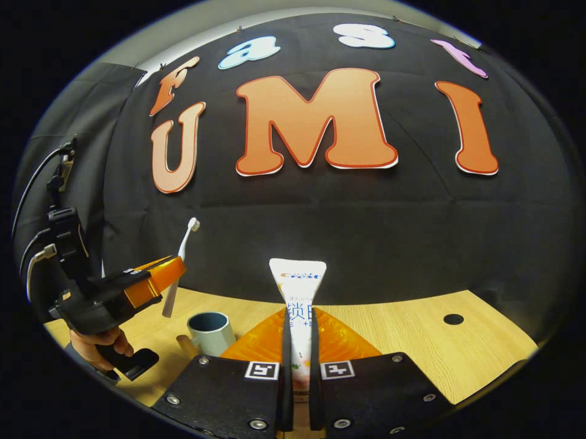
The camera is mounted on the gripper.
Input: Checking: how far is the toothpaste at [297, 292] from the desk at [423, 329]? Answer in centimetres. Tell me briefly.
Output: Around 35.5 centimeters.
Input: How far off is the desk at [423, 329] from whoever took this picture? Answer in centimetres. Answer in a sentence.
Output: It's 27.4 centimeters away.
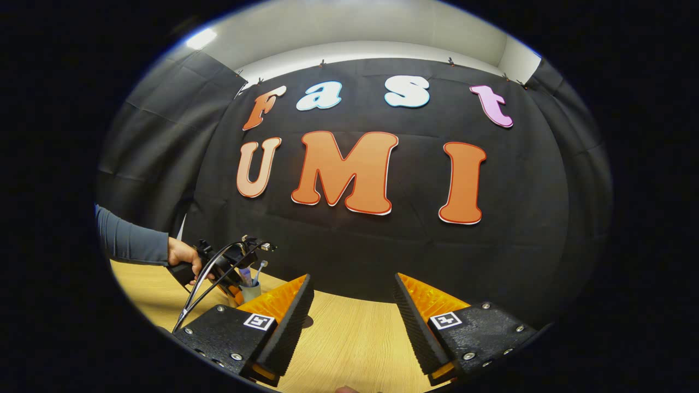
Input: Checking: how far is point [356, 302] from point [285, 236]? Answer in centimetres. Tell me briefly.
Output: Around 38.8 centimeters.
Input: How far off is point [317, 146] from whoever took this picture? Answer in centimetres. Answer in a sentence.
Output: It's 61.2 centimeters away.
